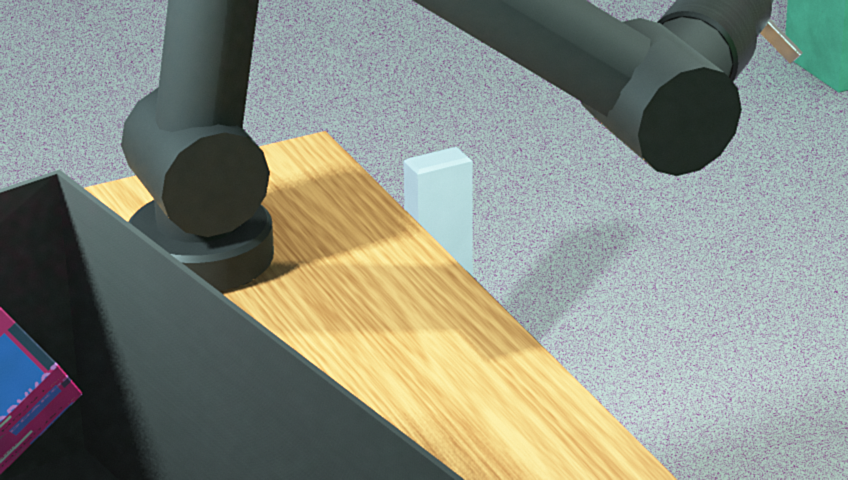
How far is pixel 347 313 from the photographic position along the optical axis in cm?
186.2

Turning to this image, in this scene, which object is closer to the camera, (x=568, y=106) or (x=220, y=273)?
(x=220, y=273)

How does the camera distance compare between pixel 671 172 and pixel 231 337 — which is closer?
pixel 231 337

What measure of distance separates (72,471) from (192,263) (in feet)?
0.797

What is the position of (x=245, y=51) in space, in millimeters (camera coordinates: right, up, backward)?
(-133, 141, -1834)

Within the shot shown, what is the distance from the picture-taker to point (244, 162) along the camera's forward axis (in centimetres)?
185.4

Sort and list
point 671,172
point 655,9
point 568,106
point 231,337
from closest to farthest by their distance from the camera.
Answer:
point 231,337
point 671,172
point 568,106
point 655,9

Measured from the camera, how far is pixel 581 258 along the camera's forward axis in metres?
3.294

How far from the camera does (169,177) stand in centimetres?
183.2

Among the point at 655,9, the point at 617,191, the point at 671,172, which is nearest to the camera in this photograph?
the point at 671,172

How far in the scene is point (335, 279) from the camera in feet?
6.254

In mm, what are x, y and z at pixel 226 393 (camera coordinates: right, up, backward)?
(-120, -93, -1493)

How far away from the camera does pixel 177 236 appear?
1.890 m

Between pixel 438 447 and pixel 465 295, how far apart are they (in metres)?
0.204

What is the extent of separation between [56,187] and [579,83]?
41.2 centimetres

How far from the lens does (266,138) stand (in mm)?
3607

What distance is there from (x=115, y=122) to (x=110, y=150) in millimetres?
89

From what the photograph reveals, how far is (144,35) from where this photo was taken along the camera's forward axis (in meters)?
3.920

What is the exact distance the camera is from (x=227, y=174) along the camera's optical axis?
72.93 inches

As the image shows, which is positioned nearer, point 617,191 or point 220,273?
point 220,273

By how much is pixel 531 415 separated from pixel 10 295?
38.0 centimetres

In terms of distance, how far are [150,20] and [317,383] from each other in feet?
8.669

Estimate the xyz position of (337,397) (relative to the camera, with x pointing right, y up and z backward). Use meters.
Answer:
(-0.048, -0.088, -1.377)
